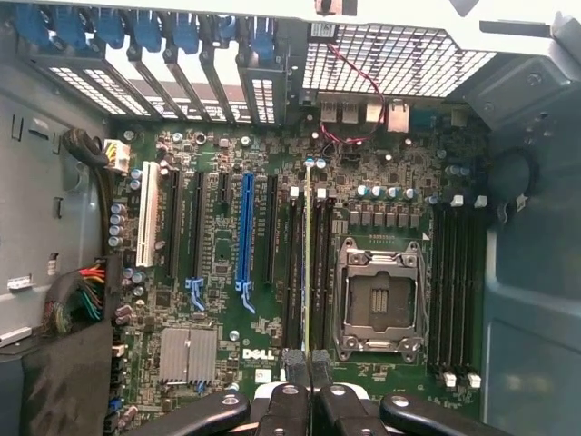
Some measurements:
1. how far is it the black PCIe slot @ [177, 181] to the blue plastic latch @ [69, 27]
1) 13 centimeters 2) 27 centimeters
1)
